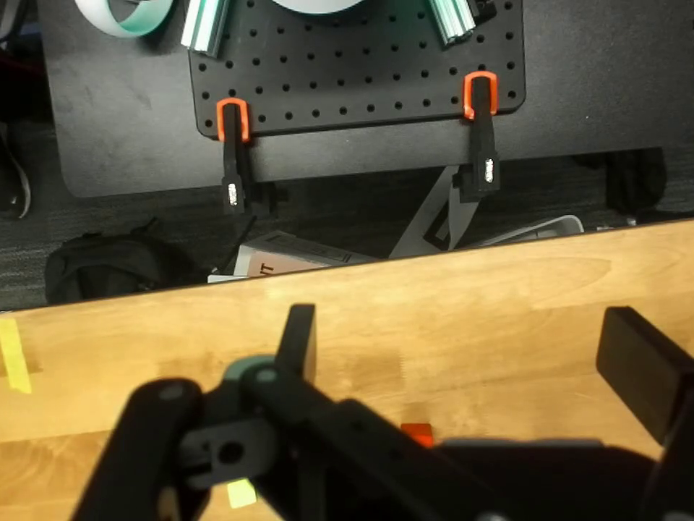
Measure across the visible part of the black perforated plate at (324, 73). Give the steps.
Physical size ≈ 31.6 cm
Edges: (191, 70), (523, 52)
Size in the image = √((523 − 191)² + (70 − 52)²) = 332 px
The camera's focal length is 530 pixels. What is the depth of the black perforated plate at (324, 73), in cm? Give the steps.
Distance from the camera = focal length × physical size ÷ size in the image = 530 × 31.6 ÷ 332 = 50.4 cm
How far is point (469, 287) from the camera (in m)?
0.549
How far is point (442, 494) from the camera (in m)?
0.073
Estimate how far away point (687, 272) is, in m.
0.529
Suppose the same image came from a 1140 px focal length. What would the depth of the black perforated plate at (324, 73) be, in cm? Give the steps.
Distance from the camera = focal length × physical size ÷ size in the image = 1140 × 31.6 ÷ 332 = 108.5 cm
